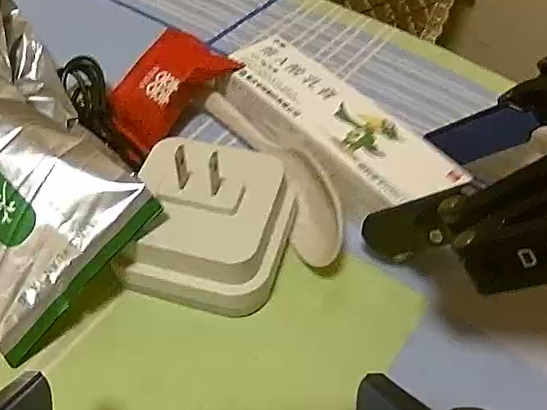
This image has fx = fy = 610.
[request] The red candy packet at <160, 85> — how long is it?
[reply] around 58 mm
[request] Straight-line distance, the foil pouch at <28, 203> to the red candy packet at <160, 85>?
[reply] around 90 mm
